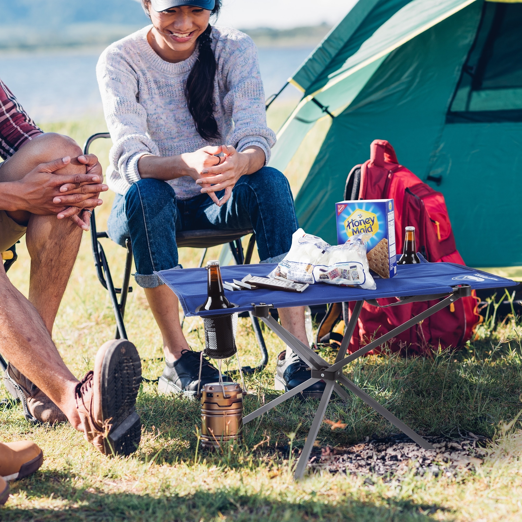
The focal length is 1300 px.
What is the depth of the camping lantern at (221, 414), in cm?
273.0
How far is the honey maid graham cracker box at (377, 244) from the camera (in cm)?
277.9
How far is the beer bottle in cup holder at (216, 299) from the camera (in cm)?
271.0
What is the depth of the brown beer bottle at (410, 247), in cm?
300.0
